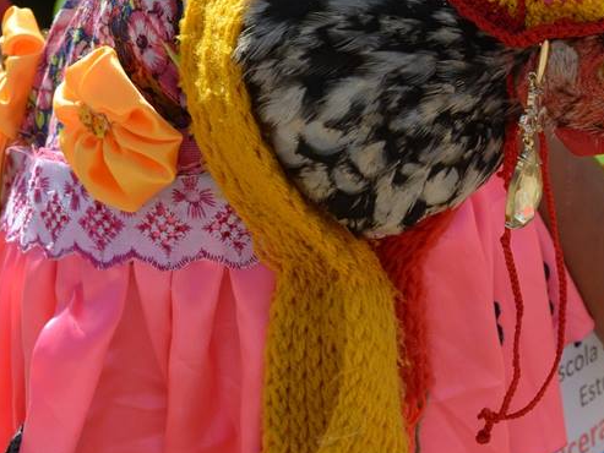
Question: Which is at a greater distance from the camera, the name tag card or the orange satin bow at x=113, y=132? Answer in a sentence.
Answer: Depth comparison of the name tag card and the orange satin bow at x=113, y=132: the farther is the name tag card.

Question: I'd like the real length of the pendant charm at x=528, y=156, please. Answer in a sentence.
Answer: Based on the photo, the length of the pendant charm at x=528, y=156 is estimated at 8.8 centimeters.

